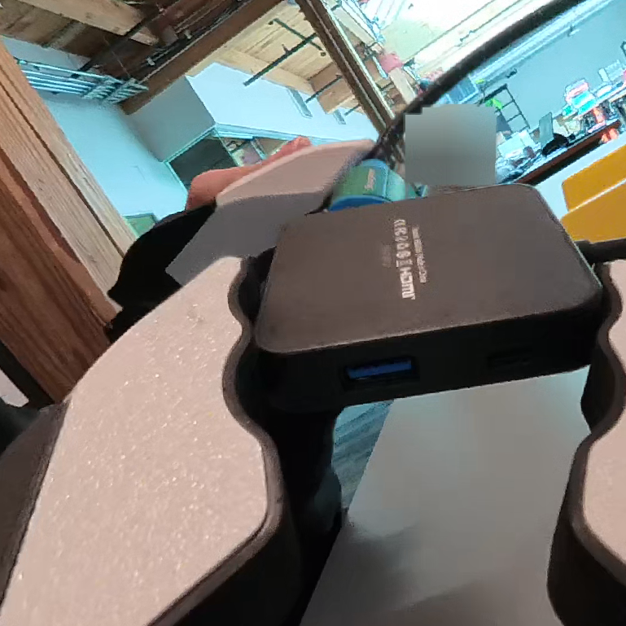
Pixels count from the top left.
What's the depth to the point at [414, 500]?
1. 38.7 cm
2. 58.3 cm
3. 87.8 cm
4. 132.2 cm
1. 38.7 cm
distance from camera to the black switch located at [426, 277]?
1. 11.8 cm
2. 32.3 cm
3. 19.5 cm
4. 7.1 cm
1. 11.8 cm
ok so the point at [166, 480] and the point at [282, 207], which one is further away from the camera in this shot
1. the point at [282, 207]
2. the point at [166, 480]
1. the point at [282, 207]
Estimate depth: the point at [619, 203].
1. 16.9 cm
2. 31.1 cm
2. 31.1 cm
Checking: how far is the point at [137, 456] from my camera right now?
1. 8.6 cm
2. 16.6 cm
1. 8.6 cm
